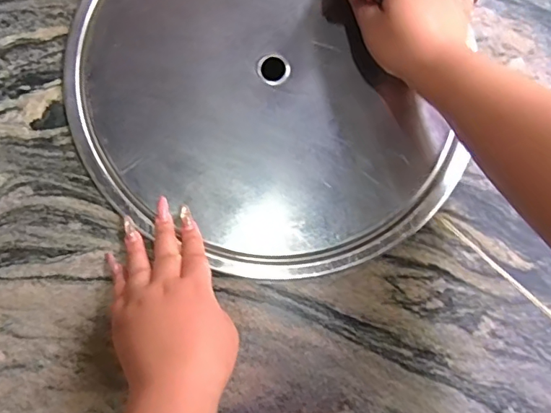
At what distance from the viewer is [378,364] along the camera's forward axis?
1.459 feet

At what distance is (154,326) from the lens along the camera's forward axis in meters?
0.348

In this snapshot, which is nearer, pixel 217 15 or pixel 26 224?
pixel 26 224

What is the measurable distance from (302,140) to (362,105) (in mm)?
69

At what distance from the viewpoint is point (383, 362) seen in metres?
0.446

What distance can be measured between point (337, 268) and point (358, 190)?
0.244 feet

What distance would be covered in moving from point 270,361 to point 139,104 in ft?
0.856

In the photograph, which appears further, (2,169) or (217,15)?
(217,15)

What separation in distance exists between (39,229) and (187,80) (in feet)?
0.632

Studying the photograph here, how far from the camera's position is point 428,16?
1.397 ft

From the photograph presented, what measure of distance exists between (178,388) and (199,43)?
31.1cm

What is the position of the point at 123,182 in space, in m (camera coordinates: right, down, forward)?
(-0.139, -0.022, 0.436)

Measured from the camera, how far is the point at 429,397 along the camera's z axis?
44.6 cm

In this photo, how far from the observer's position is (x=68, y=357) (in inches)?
15.96

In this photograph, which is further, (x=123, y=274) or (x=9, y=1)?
(x=9, y=1)

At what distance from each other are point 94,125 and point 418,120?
304 millimetres

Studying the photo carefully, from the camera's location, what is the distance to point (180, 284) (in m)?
0.375

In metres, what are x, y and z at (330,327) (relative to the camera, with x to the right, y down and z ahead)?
(0.045, 0.106, 0.444)

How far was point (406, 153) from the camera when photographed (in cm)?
48.2

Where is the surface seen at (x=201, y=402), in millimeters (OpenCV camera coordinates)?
(-51, 130, 327)

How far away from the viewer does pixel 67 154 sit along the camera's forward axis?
1.424 feet
